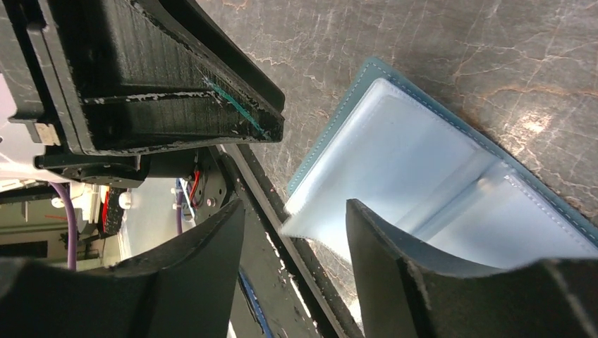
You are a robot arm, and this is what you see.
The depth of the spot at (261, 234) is 277 millimeters.
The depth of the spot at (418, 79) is 164 millimeters.
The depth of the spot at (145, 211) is 607 millimeters.
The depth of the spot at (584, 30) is 114 millimeters.
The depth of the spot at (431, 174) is 152 millimeters.
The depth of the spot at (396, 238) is 93 millimeters.
